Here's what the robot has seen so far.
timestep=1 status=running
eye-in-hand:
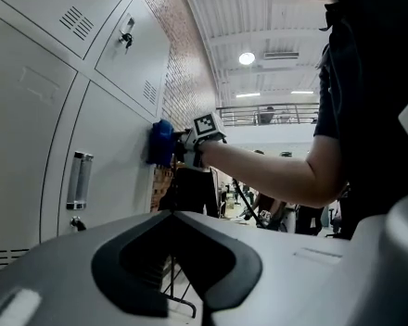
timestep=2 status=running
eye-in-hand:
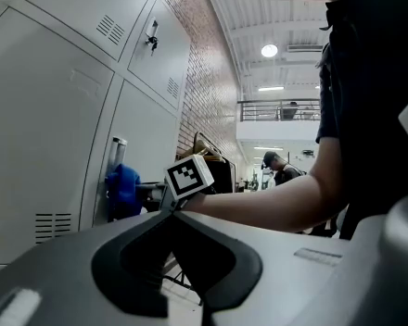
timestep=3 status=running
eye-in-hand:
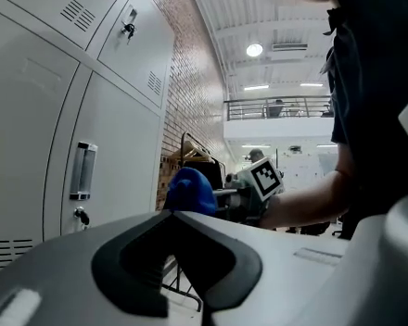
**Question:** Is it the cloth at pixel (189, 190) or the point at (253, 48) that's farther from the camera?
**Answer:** The point at (253, 48).

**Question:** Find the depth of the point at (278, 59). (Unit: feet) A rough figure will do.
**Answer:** Approximately 13 feet.

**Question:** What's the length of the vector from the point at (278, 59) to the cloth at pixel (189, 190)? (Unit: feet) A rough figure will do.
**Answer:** Approximately 18 feet.

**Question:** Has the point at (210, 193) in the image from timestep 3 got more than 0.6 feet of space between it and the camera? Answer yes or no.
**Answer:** Yes.

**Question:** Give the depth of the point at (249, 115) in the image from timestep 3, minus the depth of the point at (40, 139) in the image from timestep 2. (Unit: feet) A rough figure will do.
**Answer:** 15 feet.

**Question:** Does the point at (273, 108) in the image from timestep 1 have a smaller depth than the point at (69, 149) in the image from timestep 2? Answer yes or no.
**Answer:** No.

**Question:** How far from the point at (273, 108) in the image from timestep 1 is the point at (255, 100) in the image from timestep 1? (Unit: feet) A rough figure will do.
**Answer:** Approximately 3 feet.

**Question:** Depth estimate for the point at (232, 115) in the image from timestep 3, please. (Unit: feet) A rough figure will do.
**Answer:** Approximately 16 feet.

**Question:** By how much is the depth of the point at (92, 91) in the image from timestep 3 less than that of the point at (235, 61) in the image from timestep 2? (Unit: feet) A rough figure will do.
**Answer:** 12 feet.

